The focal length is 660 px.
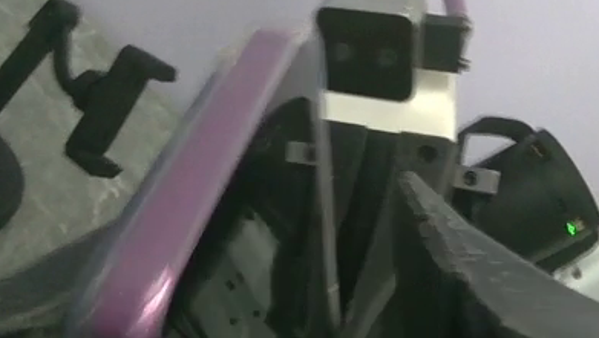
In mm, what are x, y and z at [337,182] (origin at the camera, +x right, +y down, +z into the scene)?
(14, 4, 237)

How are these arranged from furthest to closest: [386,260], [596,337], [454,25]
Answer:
[454,25] → [386,260] → [596,337]

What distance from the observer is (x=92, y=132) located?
0.370 meters

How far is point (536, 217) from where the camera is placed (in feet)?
0.994

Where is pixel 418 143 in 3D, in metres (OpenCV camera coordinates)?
(0.043, -0.010, 0.238)

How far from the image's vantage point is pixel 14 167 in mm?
477

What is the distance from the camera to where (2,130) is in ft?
1.708

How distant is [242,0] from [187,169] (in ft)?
2.252

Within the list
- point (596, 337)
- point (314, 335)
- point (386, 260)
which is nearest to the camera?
point (596, 337)

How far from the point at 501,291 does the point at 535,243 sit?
0.242m

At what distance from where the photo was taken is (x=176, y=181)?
0.319 feet

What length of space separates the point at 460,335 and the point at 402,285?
0.052 meters

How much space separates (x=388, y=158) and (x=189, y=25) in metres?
0.583

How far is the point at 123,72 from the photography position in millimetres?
362

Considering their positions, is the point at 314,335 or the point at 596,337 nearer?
the point at 596,337

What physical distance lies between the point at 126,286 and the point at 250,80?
0.127 feet

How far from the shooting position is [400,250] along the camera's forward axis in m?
0.128

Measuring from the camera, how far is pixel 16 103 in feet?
1.817

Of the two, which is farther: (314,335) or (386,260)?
(386,260)

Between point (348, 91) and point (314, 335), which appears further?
point (348, 91)

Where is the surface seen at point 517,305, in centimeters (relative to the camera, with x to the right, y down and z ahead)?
(2.4, 1.5, 7.4)

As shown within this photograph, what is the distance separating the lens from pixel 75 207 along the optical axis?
52.3 centimetres

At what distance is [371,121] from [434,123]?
2.5 cm
